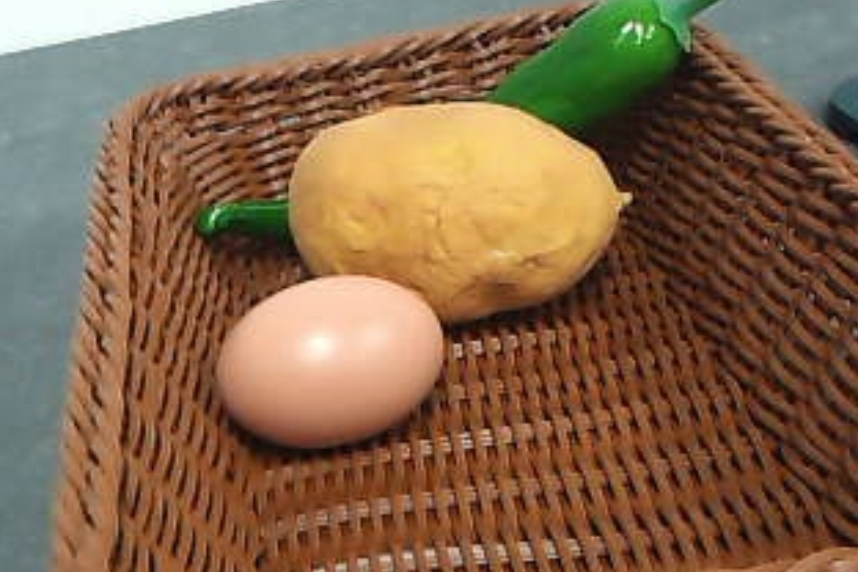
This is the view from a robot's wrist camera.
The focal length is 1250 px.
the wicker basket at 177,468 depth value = 283 mm.
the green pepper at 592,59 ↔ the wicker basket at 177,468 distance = 194 mm.
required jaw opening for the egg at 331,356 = 58 mm.
